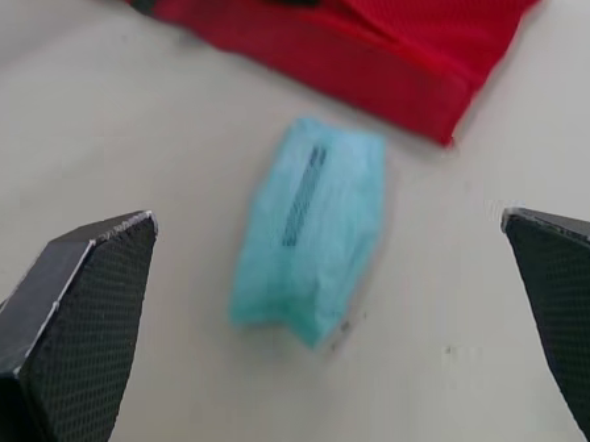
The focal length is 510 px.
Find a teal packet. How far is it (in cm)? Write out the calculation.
Pixel: (311, 226)
Opposite edges: (250, 211), (375, 249)
Span in the image = √((375 − 250)² + (249 − 211)²) = 131 px
Physical span ≈ 5.1 cm
Depth = focal length × physical span ÷ span in the image = 510 × 5.1 ÷ 131 = 19.9 cm
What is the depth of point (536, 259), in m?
0.090
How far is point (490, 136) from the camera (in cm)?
25.1
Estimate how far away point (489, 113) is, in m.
0.261
